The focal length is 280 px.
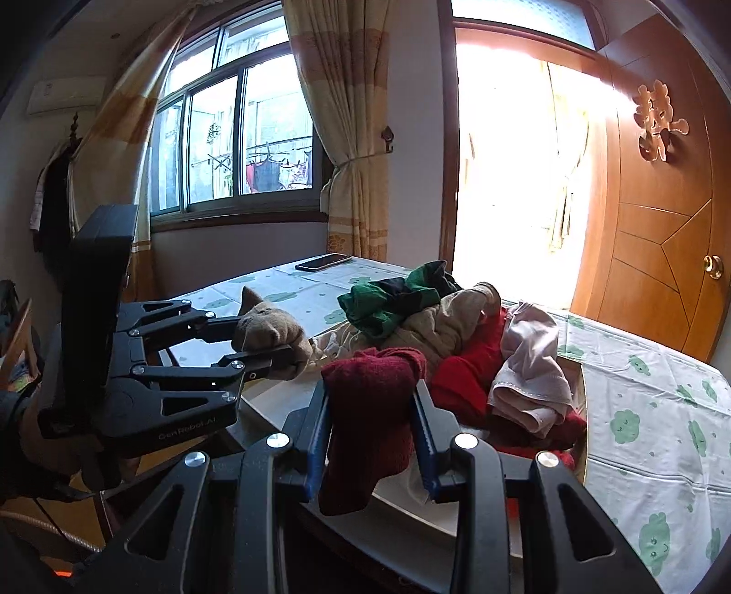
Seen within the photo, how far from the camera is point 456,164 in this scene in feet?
3.368

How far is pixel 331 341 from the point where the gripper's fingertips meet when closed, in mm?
182

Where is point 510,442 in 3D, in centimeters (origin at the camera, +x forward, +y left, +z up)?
(17.6, -10.6, -9.4)

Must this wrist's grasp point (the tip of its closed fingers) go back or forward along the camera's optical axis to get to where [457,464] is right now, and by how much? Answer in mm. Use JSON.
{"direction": "back", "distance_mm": 66}

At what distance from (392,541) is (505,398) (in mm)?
125

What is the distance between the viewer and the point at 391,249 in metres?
1.260

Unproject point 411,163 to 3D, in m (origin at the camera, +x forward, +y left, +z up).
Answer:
(1.067, -0.187, 0.655)

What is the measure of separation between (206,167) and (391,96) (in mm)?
1243

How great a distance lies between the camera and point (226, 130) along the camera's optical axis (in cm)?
127.7

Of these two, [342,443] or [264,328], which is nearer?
[342,443]

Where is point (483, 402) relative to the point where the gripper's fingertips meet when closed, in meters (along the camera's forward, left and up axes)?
(0.064, -0.086, -0.029)

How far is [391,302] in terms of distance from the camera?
262 millimetres

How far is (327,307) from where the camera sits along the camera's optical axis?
0.486 meters

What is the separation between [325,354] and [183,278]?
1845mm

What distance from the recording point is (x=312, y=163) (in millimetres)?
1181

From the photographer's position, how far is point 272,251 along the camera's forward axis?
1365 millimetres

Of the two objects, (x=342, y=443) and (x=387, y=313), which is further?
(x=387, y=313)

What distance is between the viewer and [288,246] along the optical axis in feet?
4.349

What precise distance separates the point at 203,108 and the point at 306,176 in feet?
3.442

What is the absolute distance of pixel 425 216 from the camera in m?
1.157

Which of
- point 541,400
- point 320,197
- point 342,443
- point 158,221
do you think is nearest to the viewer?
point 342,443

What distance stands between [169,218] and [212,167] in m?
0.486

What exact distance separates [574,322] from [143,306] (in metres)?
0.650

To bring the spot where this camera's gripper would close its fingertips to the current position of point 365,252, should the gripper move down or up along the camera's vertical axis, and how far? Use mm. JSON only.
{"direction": "up", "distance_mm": 313}

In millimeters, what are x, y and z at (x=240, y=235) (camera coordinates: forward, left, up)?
(1372, 694, 442)

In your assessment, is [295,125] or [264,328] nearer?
[264,328]

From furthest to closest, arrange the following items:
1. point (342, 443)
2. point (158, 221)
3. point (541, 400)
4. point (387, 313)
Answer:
point (158, 221)
point (387, 313)
point (541, 400)
point (342, 443)
